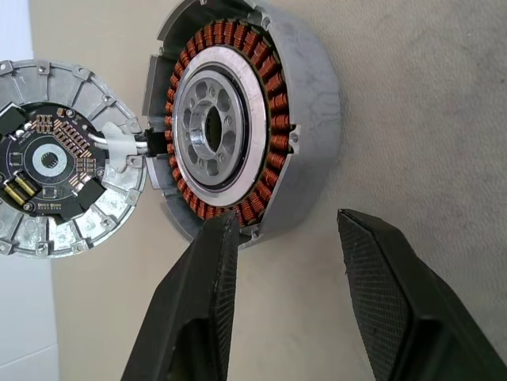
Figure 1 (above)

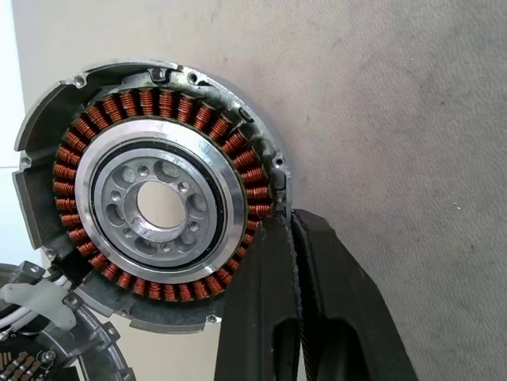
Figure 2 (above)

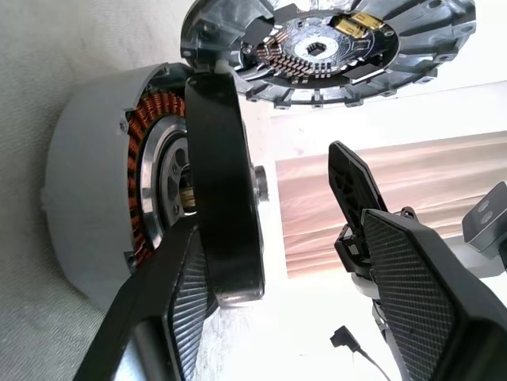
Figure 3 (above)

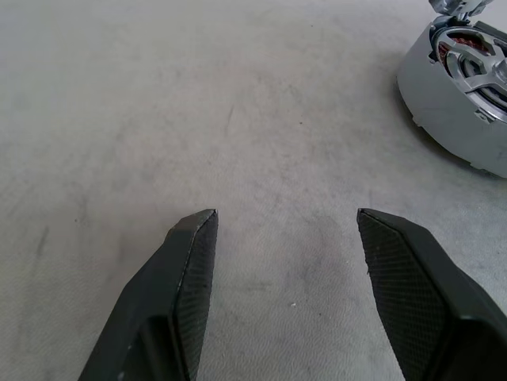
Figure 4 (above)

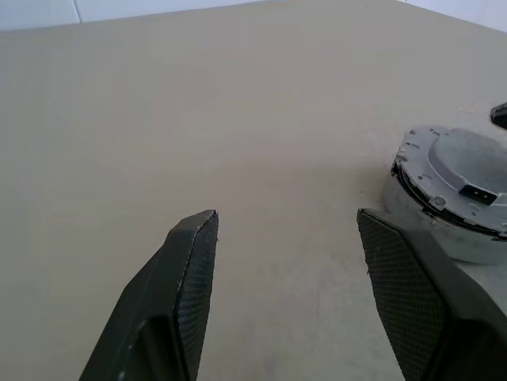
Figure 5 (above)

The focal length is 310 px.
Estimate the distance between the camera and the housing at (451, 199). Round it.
7 inches
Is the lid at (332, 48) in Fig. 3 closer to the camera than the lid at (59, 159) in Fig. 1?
yes
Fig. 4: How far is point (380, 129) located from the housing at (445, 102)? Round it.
1 inch
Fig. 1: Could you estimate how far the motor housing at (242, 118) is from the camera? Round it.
4 inches
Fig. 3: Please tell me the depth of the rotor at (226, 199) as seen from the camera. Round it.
3 inches
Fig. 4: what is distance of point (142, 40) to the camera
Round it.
6 inches
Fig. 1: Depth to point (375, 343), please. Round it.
3 inches
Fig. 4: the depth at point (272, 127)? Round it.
5 inches
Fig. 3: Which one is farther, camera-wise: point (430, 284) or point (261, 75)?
point (261, 75)
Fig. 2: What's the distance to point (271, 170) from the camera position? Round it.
4 inches
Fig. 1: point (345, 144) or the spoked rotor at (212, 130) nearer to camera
point (345, 144)
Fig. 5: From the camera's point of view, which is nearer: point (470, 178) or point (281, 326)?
point (281, 326)
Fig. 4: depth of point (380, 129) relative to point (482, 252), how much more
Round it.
1 inch
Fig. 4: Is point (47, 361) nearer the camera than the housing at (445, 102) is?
yes
